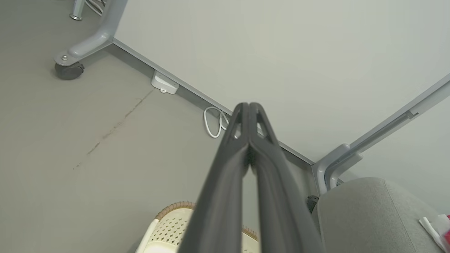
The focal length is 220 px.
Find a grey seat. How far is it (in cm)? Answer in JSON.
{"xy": [367, 213], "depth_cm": 56.2}
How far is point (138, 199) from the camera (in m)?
0.510
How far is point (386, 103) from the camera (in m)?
0.778
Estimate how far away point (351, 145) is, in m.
0.892
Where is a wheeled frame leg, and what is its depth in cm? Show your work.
Location: (100, 40)
Opposite edges: (59, 76), (127, 1)
Apparent size = √((127 − 59)² + (76 − 1)²) = 101 px
Actual size ≈ 28.4 cm
Depth = focal length × actual size / apparent size = 220 × 28.4 / 101 = 61.9 cm
